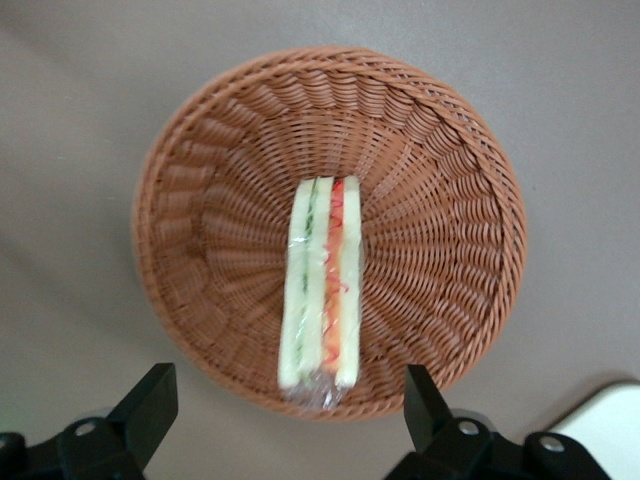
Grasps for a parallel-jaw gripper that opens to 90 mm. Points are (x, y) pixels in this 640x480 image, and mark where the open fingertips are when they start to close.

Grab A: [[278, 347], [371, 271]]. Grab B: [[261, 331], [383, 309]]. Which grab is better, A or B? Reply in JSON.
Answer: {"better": "B", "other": "slips"}

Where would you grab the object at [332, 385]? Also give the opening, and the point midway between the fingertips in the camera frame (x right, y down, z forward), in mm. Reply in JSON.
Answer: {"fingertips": [[260, 308], [387, 314]], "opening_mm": 84, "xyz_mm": [0, 44, 256]}

